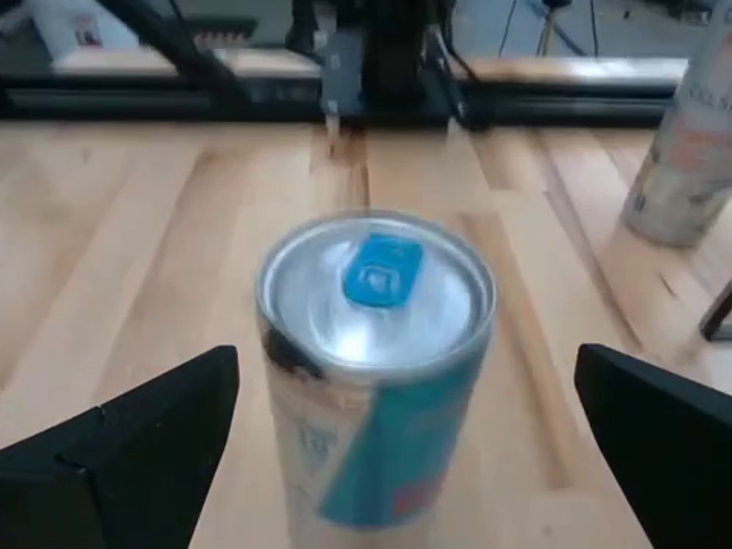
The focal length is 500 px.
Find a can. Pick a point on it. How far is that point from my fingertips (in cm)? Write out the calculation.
Where the fingertips would meet: at (414, 361), depth ≈ 10.9 cm
Can: at (375, 292), depth ≈ 10.5 cm
Ahead = object depth - fingertip depth = 10.5 - 10.9 = -0.4 cm
Right of the fingertips ≈ -0.9 cm
Down from the fingertips ≈ -1.5 cm
Total distance = √(ahead² + right² + down²) = √((-0.4)² + (-0.9)² + (-1.5)²) = 1.8 cm
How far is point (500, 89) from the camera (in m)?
0.484
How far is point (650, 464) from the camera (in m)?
0.084
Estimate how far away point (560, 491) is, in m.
0.212
